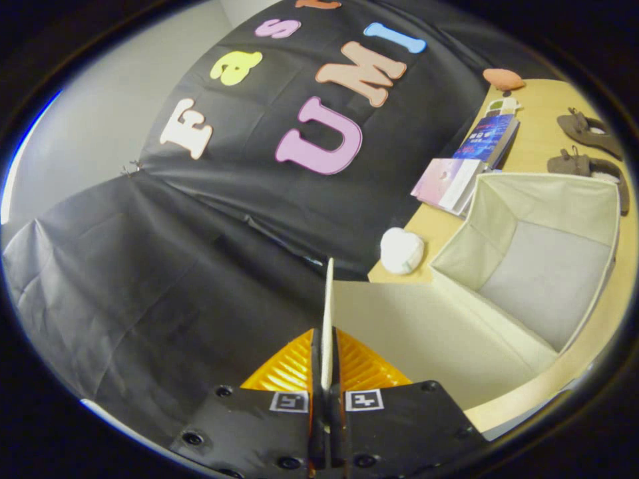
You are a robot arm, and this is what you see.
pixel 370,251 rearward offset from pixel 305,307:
10.0 inches
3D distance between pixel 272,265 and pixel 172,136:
33.8 inches
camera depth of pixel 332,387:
2.9 inches
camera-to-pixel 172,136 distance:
29.5 inches
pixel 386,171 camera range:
32.2 inches
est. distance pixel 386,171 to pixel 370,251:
16.1 inches
